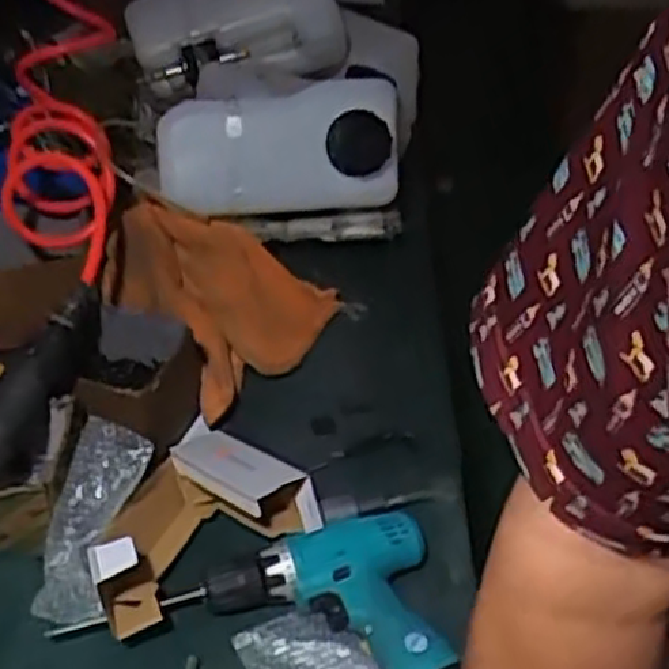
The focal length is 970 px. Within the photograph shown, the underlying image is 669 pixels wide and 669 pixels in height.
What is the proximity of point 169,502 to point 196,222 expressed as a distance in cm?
33.9

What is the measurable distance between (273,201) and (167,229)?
150 mm

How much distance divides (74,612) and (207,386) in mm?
266

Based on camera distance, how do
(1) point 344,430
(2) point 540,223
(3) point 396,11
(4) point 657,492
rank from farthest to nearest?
(3) point 396,11
(1) point 344,430
(2) point 540,223
(4) point 657,492

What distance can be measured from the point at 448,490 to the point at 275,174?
0.422 m

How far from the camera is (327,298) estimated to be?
1065mm

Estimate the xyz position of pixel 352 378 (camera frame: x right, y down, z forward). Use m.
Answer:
(0.019, 0.045, 0.994)

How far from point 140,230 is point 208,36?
1.015 ft

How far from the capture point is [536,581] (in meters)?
0.403

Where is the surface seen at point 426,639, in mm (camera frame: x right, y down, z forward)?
(68, 225, 709)

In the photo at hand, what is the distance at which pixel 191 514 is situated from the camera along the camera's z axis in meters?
0.854

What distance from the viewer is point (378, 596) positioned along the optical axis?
74.2 centimetres

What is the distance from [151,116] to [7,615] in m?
0.704

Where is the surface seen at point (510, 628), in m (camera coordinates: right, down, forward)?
(0.074, 0.124, 0.408)

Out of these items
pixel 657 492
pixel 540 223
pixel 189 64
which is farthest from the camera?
pixel 189 64

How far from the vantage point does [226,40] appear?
120.9cm

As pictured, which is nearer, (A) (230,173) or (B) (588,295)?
(B) (588,295)

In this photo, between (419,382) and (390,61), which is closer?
(419,382)

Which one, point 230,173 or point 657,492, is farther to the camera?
point 230,173

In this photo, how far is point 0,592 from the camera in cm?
78.3

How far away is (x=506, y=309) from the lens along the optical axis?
40.7 centimetres

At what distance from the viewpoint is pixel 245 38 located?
1209 mm

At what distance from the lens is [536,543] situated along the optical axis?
0.400 m
